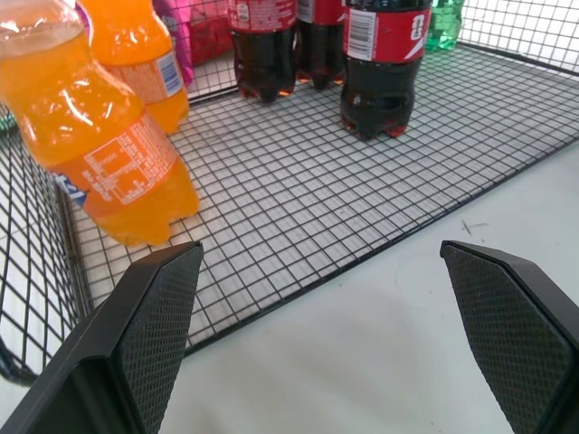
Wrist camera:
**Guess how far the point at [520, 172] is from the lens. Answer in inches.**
~10.2 in

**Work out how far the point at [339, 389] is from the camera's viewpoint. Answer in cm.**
~15.6 cm

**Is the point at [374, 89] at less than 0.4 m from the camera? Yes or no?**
yes

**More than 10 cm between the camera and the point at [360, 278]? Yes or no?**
yes

